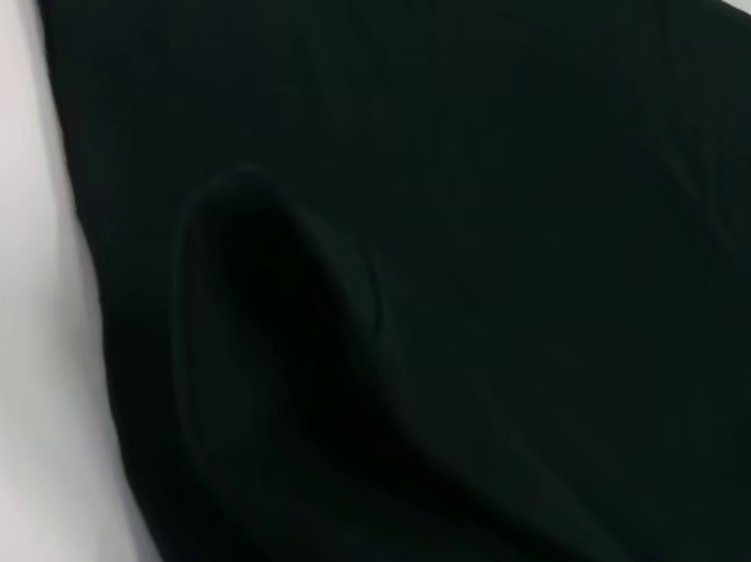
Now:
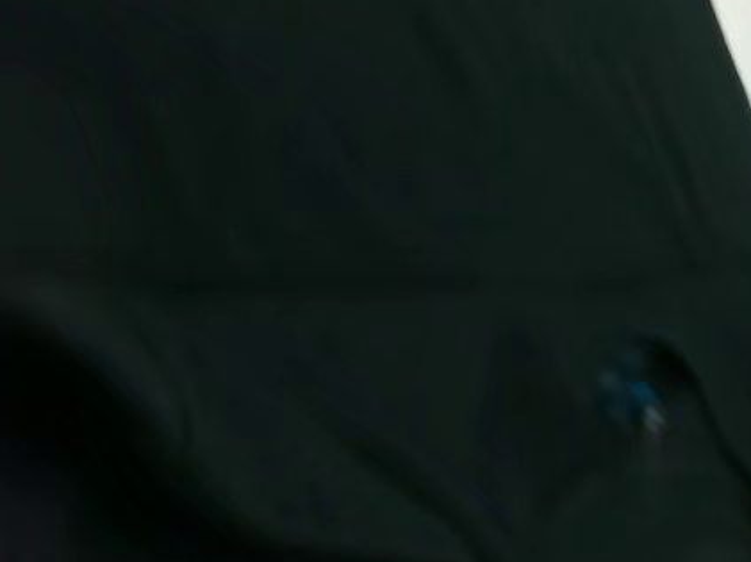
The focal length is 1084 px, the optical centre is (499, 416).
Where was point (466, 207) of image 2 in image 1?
out of view
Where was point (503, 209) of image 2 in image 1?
out of view
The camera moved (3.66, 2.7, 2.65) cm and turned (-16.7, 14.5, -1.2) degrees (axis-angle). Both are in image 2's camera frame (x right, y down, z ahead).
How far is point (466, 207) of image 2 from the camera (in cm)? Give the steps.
Same point in image 1: out of view, so can't triangulate
Estimated depth ≈ 32.3 cm
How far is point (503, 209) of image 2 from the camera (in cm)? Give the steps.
Same point in image 1: out of view, so can't triangulate
Estimated depth ≈ 33.8 cm
